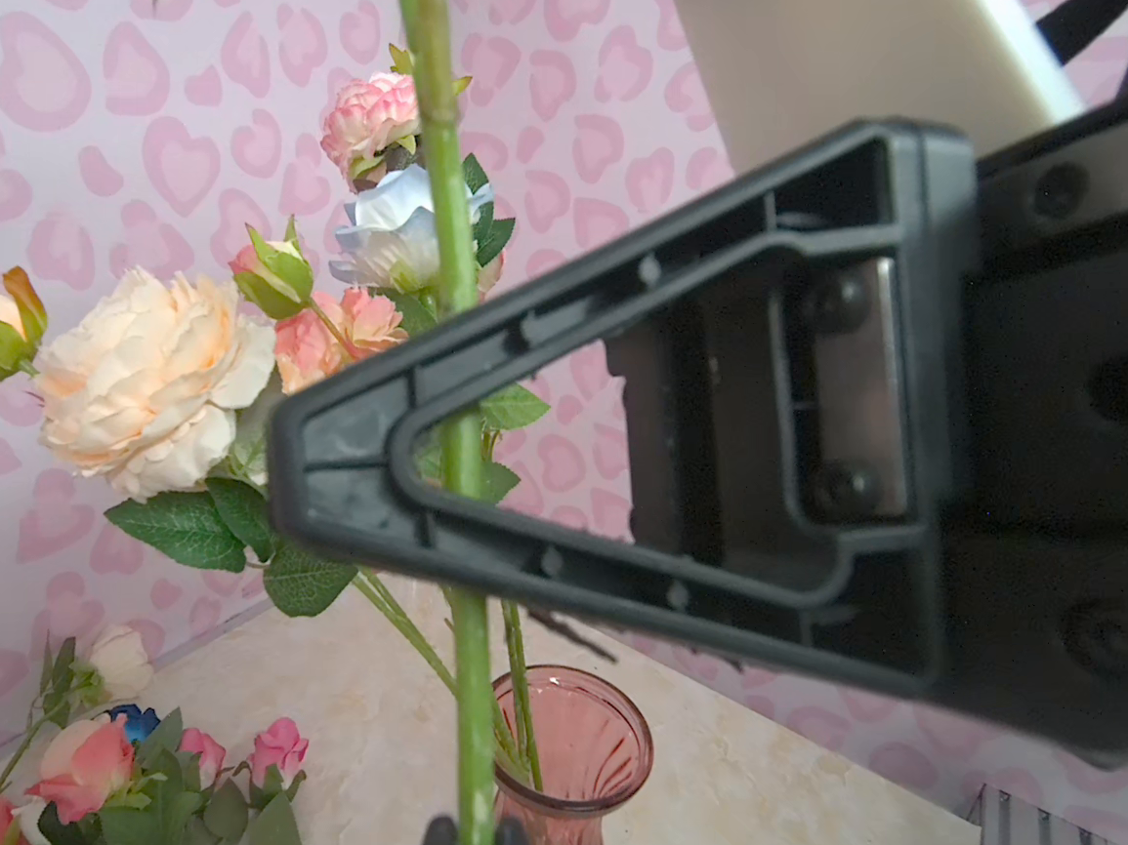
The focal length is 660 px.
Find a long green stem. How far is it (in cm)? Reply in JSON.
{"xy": [421, 20], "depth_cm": 8.1}
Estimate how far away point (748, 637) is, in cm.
8.0
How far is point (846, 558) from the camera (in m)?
0.08
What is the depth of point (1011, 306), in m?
0.08
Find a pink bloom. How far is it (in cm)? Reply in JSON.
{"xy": [89, 755], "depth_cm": 48.9}
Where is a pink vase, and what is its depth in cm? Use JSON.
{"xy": [590, 727], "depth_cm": 39.2}
